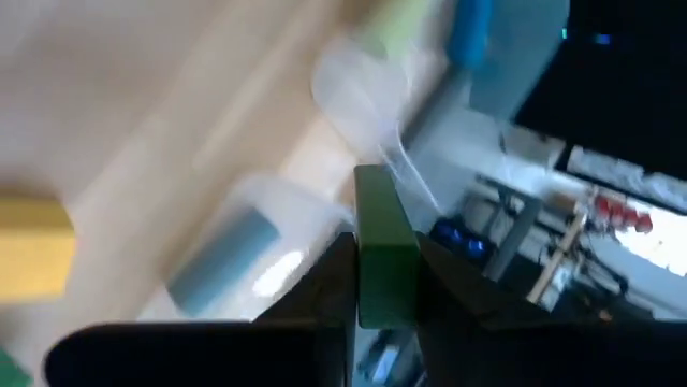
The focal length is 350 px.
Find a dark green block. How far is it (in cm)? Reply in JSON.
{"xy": [388, 242], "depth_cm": 8.8}
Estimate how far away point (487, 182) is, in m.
3.524
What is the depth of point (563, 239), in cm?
372.3
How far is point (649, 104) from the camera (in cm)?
167.7
